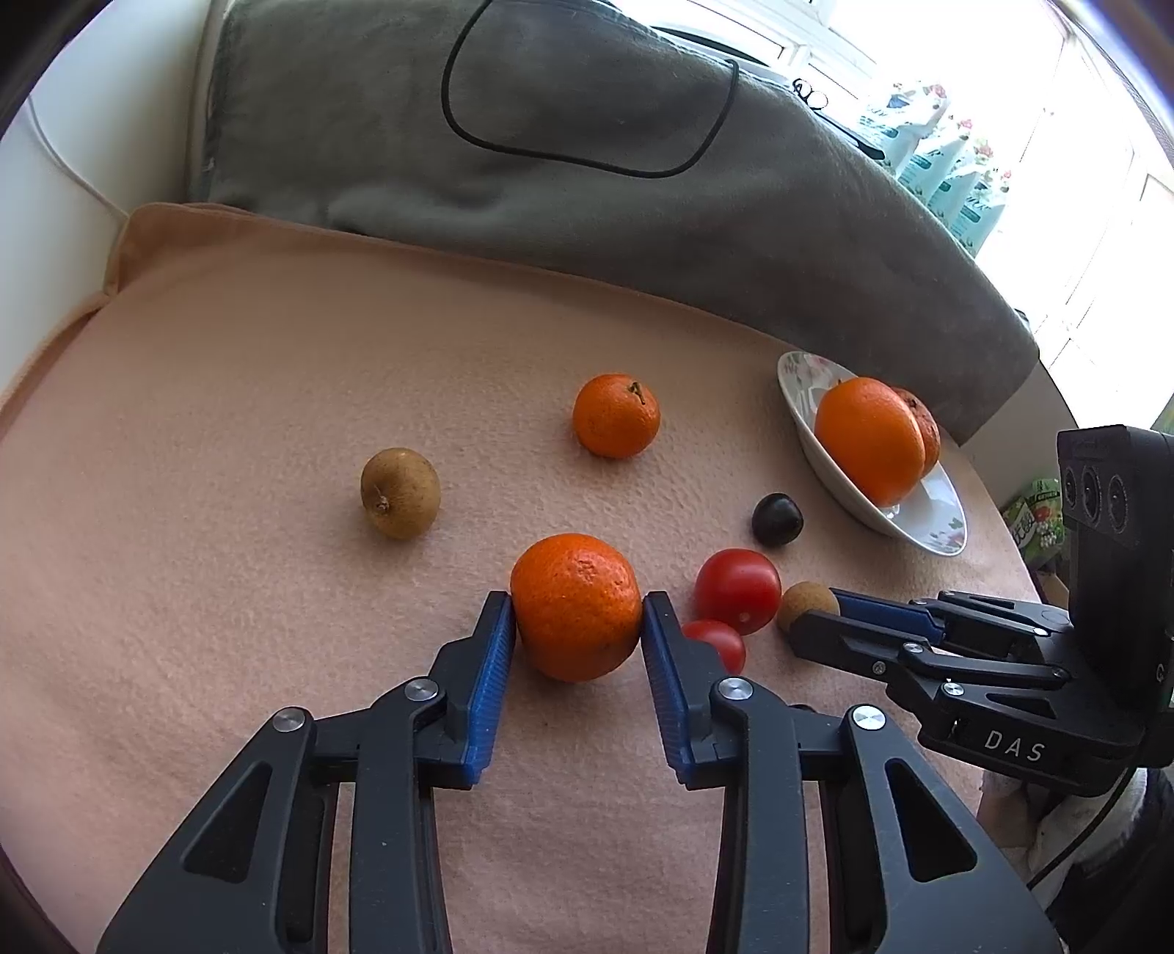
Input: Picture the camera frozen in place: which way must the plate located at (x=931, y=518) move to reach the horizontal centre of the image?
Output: left
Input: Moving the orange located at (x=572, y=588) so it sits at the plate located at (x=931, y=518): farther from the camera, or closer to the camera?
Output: farther
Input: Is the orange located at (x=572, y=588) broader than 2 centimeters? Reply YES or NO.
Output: YES
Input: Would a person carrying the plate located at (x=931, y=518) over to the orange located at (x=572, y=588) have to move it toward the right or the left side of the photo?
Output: left
